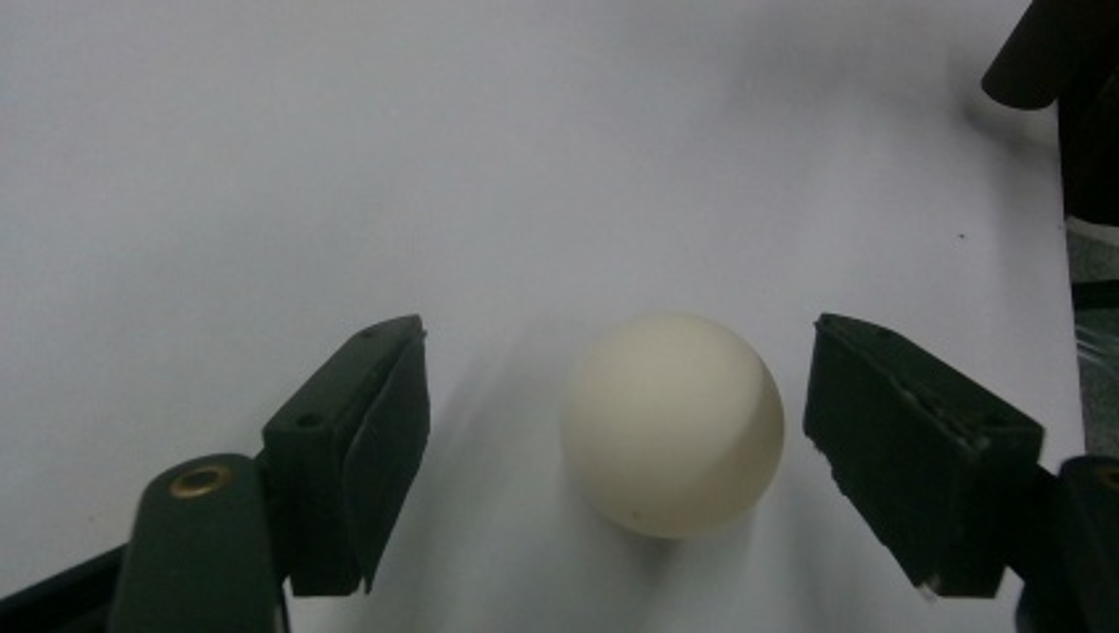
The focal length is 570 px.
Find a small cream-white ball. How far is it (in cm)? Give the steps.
Location: (674, 425)
Edge pixels: (610, 333), (733, 517)
Apparent size = √((733 − 610)² + (517 − 333)²) = 221 px
Physical size ≈ 3.8 cm
Distance from the camera = focal length × physical size / apparent size = 570 × 3.8 / 221 = 9.8 cm
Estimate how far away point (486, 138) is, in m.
0.174
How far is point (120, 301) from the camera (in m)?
0.126
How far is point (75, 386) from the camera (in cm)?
11.4
